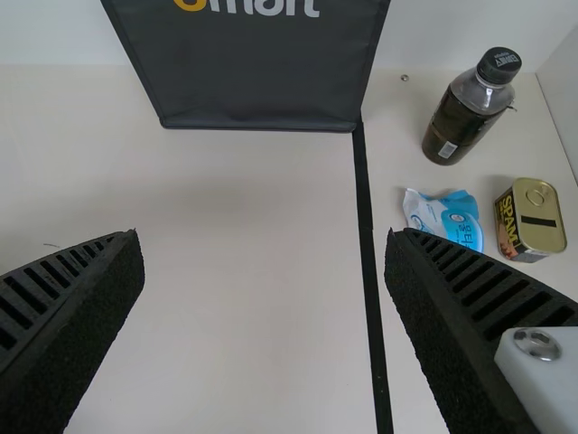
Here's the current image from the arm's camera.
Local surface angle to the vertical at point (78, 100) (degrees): 90 deg
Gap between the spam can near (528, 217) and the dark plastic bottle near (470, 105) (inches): 3 inches
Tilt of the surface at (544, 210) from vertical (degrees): 88 deg
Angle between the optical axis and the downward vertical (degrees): 25 deg
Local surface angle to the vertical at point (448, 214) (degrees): 61 deg
